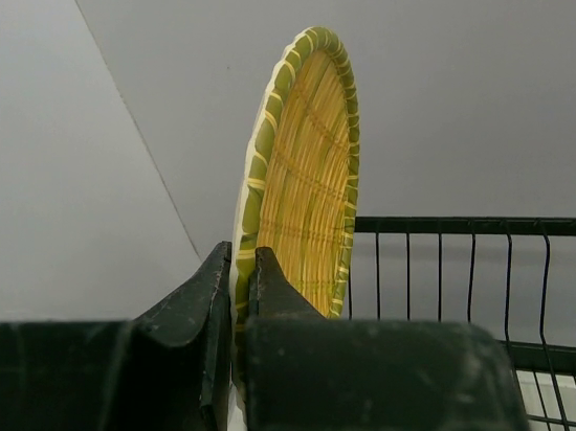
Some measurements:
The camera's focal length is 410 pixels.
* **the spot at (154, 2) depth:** 0.305 m
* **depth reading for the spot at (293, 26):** 0.299 m
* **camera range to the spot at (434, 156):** 0.347 m
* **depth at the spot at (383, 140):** 0.347 m
